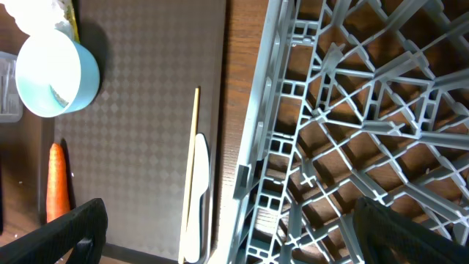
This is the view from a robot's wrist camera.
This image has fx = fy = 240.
Which way is the orange carrot @ (57,202) from the fingertips, left or right, and how far?
My estimate is 268 millimeters to the left.

How much distance separates the camera from the orange carrot @ (57,202)?
Somewhere near 359 millimeters.

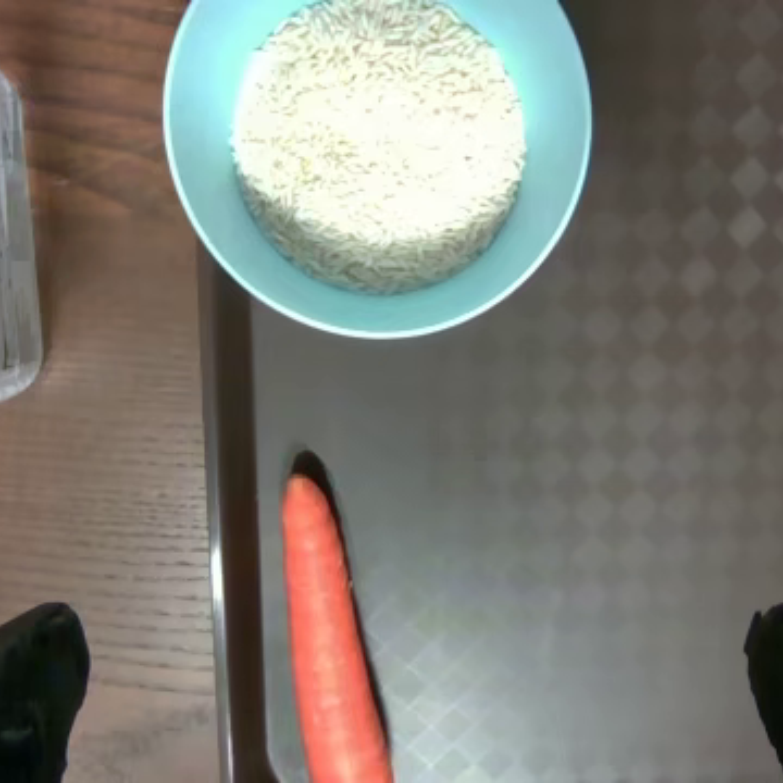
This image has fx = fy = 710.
Which way is the orange carrot @ (338,710) from the fingertips, left or right, and how far?
My estimate is 30 millimeters to the left.

How much distance separates the camera from the orange carrot @ (338,710)?
Somewhere near 250 millimeters.

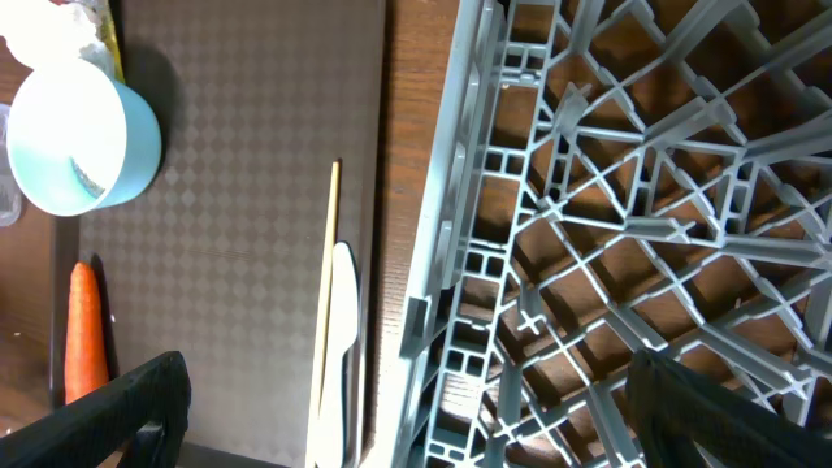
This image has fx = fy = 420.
Which way is the orange carrot @ (85,377) from the fingertips, left or right, and how far?
My estimate is 277 millimeters to the left.

How much distance separates the camera from the orange carrot @ (85,377)?
Somewhere near 352 millimeters.

